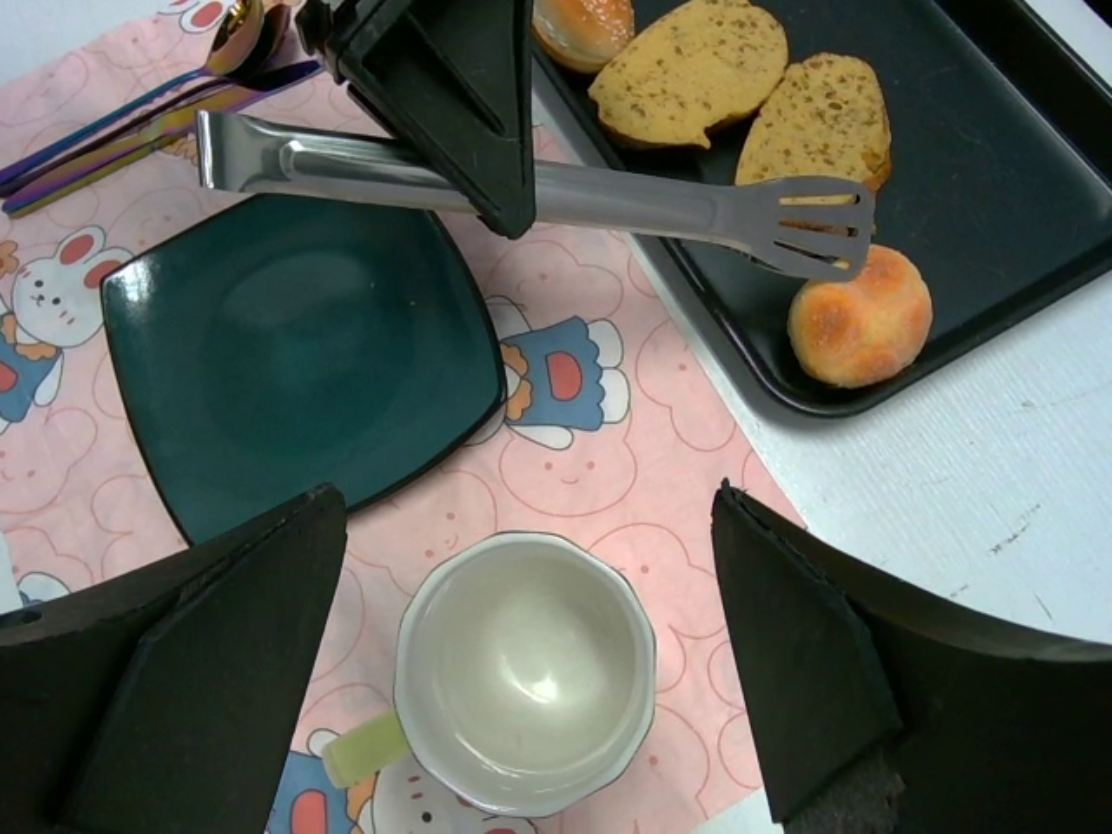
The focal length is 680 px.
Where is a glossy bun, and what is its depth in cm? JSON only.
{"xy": [860, 315], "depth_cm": 30.9}
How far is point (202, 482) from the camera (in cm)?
33.3
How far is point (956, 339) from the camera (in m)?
0.33
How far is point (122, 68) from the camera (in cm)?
42.8
